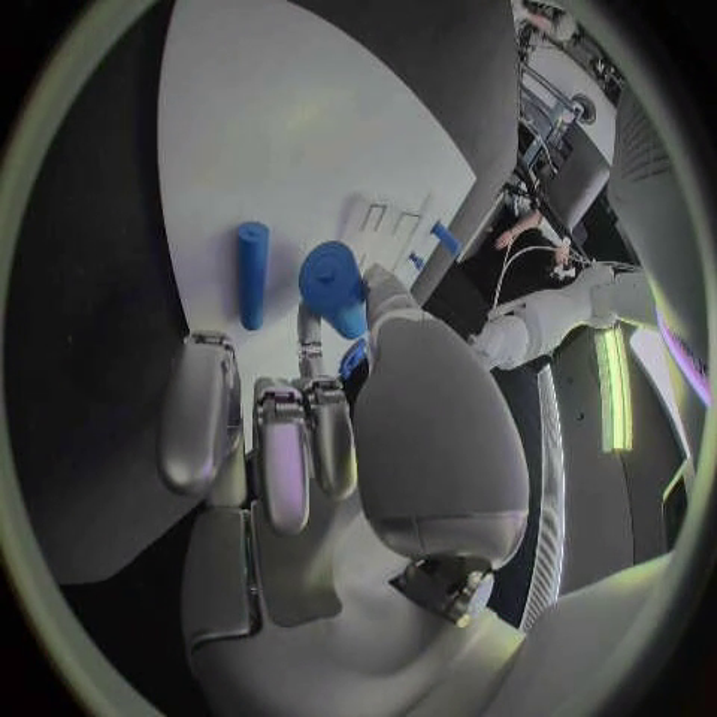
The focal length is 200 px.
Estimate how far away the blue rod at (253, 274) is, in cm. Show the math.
Actual size ≈ 4.8 cm
Opposite edges: (253, 221), (253, 330)
Size in pixels = 330 - 221 = 109 px
Distance = focal length × actual size / size in pixels = 200 × 4.8 / 109 = 8.8 cm
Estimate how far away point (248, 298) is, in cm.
9.0
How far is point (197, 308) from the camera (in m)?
0.084
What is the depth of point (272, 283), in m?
0.116
